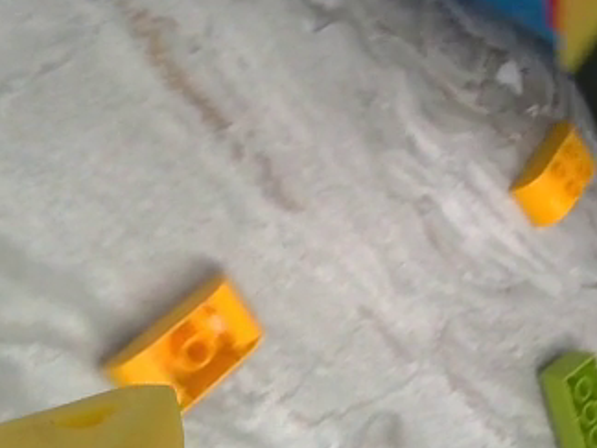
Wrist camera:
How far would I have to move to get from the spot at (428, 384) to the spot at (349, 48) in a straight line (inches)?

7.2 inches

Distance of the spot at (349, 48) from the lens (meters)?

0.362 meters

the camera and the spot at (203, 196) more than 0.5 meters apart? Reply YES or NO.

NO

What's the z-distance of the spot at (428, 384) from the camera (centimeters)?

39.2 centimeters

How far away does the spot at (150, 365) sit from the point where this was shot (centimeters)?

29.9 centimeters

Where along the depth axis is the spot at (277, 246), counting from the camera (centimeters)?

34.7 centimeters

